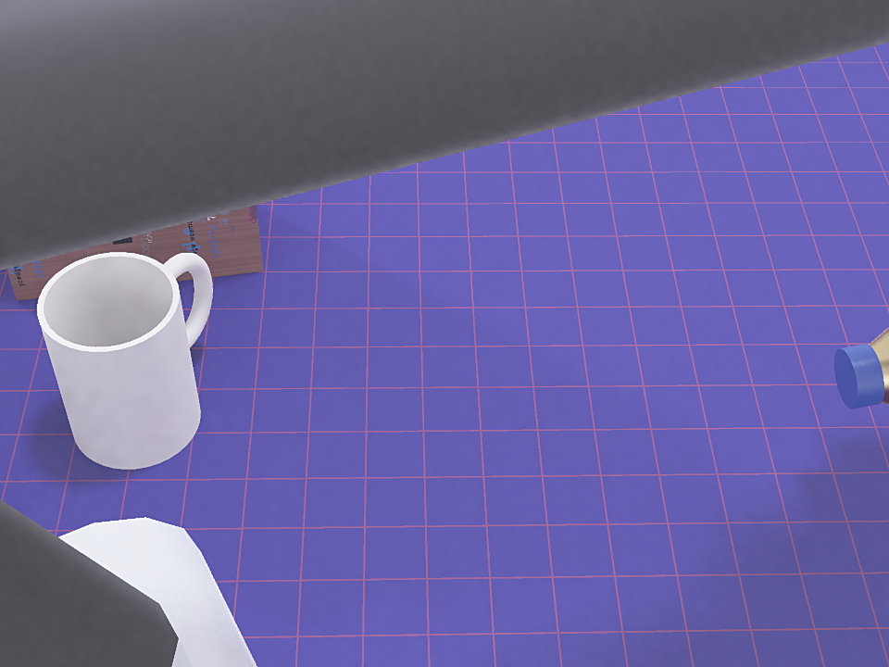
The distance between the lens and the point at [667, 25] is 31 centimeters.
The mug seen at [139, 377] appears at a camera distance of 63 centimeters.
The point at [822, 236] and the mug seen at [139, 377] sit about 44 centimeters from each other.
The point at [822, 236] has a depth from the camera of 82 centimeters.
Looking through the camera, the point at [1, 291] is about 77 centimeters away.
